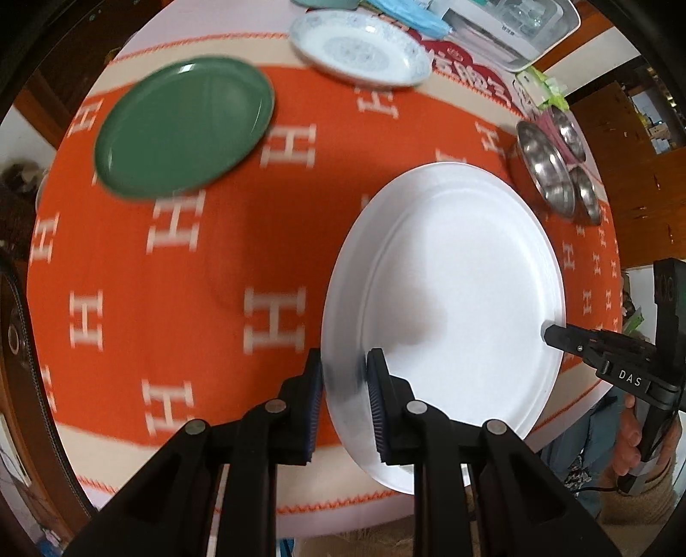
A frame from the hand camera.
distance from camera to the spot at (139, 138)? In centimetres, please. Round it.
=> approx. 16cm
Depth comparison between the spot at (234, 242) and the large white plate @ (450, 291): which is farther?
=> the spot at (234, 242)
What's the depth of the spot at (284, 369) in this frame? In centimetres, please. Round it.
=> approx. 19cm
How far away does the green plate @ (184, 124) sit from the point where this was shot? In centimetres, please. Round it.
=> approx. 17cm
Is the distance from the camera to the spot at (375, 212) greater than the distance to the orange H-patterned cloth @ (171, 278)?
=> no
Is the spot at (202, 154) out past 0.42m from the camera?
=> no
